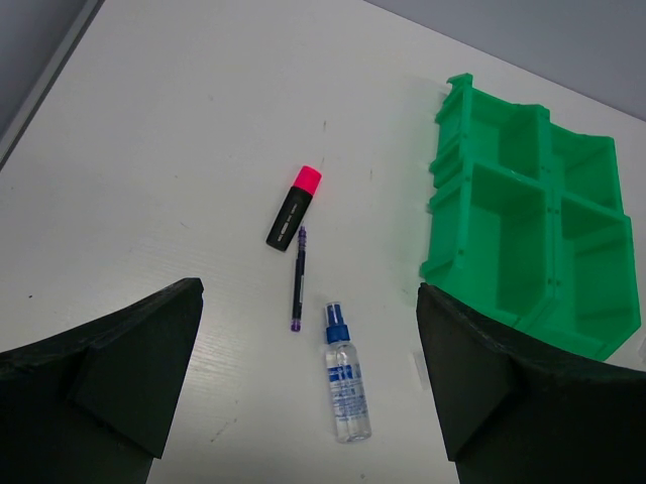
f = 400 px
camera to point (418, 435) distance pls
The camera is 404 mm from point (418, 435).
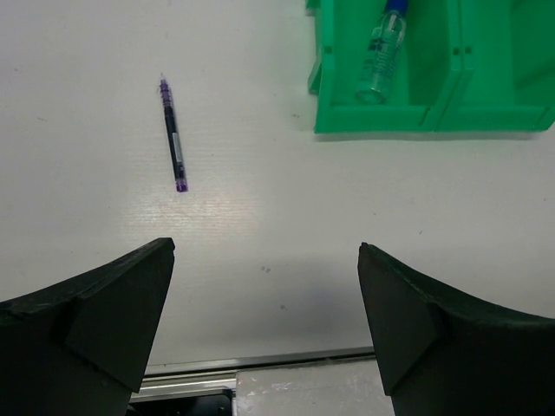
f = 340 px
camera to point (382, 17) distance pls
The camera is 349 mm from point (382, 17).
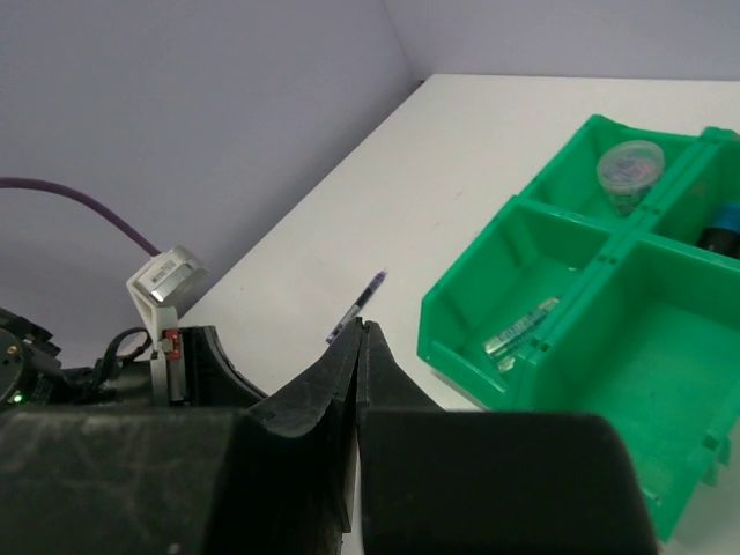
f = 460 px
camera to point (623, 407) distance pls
The camera is 353 mm from point (623, 407).
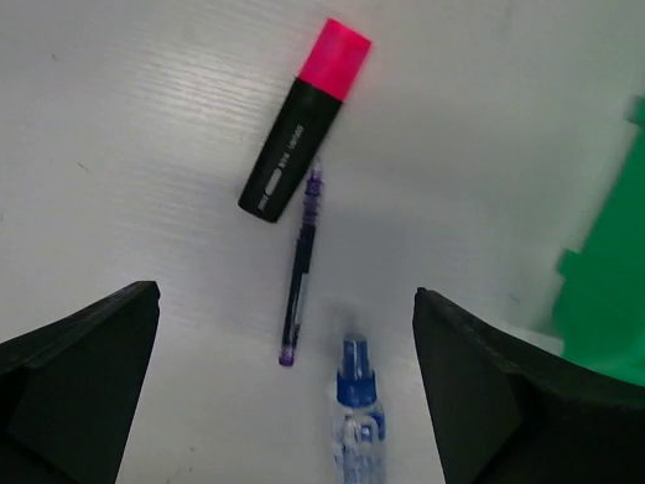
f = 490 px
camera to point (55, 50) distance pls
The camera is 242 mm from point (55, 50).
